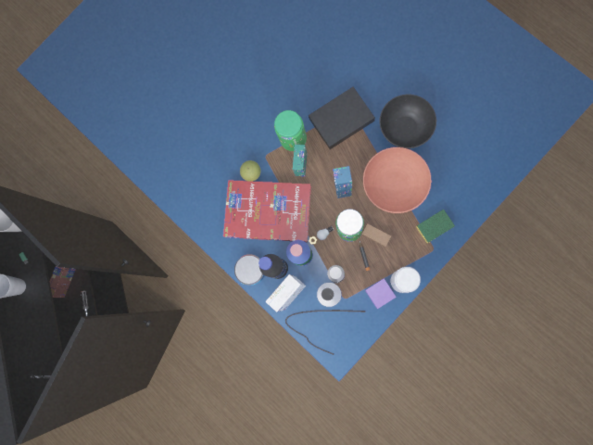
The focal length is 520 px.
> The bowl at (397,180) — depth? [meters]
1.48 m
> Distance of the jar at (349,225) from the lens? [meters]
1.33 m
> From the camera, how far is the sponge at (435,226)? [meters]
1.43 m
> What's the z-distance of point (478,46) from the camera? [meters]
1.51 m
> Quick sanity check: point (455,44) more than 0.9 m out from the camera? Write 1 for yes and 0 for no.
1
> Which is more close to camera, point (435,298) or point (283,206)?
Point (283,206)
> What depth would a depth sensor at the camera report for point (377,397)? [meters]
2.24 m
